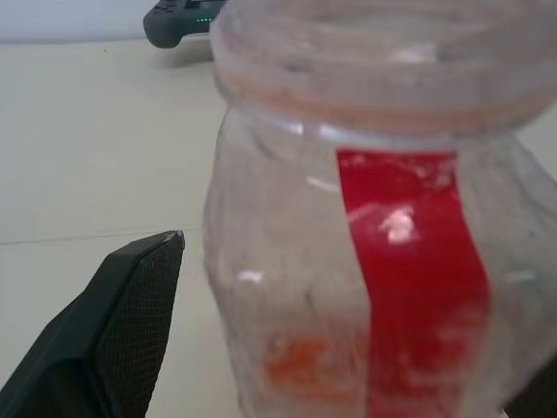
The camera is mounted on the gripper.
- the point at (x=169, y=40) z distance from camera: 38.2 cm
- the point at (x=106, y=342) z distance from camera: 6.0 cm
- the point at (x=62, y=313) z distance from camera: 6.3 cm
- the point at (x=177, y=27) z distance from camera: 37.3 cm
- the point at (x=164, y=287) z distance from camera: 8.6 cm
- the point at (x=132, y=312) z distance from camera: 6.9 cm
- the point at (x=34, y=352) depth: 5.9 cm
